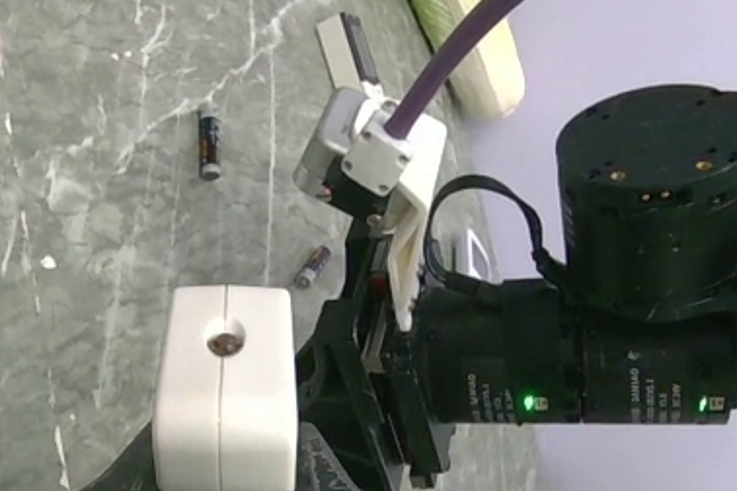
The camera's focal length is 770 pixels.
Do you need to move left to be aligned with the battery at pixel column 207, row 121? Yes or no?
yes
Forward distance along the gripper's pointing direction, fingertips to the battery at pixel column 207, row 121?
about 26.4 centimeters
